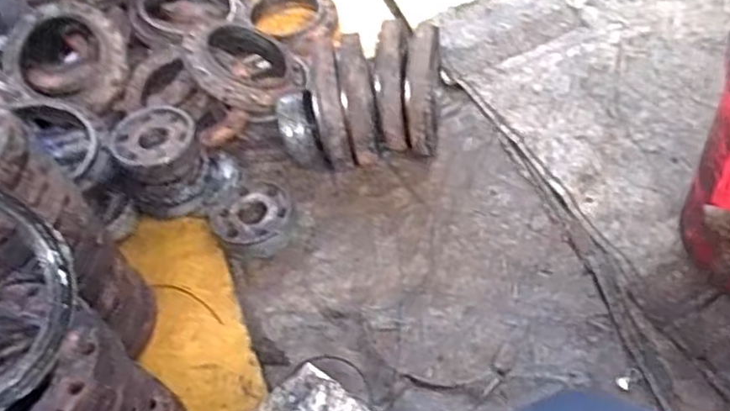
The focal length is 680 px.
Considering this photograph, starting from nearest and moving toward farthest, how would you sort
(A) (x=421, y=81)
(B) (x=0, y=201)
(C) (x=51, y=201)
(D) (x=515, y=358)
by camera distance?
(B) (x=0, y=201)
(C) (x=51, y=201)
(D) (x=515, y=358)
(A) (x=421, y=81)

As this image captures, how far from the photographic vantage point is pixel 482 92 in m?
1.16

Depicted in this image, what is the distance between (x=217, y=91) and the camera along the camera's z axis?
1.06m

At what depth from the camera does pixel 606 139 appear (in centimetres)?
106.7

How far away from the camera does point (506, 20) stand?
4.164ft

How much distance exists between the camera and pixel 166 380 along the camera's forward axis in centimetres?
91.2

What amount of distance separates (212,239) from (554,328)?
0.52 m

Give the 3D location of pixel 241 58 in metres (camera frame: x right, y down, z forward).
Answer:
(-0.215, -0.259, 1.235)

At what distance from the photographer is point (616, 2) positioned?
1270mm

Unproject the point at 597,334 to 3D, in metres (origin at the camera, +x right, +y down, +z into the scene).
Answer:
(0.309, 0.171, 0.868)

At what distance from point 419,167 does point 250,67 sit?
376 millimetres

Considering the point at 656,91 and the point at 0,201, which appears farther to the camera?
the point at 656,91

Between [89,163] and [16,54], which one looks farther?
[16,54]

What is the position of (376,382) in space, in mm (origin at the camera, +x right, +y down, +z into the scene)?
(16, 231, 873)

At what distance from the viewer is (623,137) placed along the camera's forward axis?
1071 millimetres

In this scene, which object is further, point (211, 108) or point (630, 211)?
point (211, 108)

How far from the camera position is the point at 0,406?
44.2 centimetres

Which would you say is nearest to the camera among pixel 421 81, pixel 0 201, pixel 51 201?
pixel 0 201

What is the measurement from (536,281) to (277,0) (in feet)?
2.56

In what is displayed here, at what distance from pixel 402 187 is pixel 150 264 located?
1.303 feet

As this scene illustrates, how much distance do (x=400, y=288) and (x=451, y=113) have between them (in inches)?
13.84

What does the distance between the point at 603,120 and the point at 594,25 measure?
236 millimetres

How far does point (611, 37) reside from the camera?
1.21 meters
